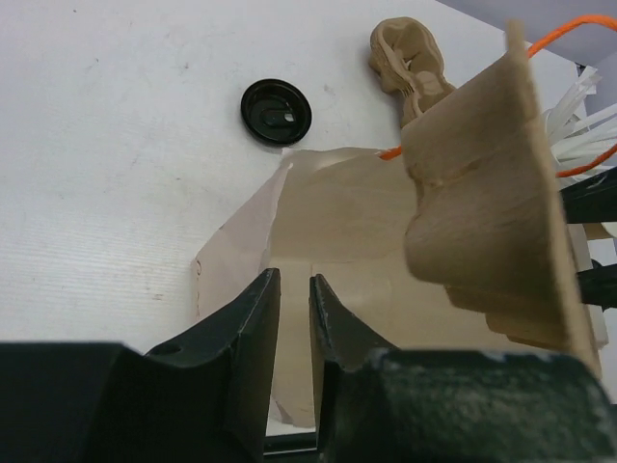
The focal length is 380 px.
**Could a parallel gripper set to 1in close around the black lid?
A. Yes
B. No**
B. No

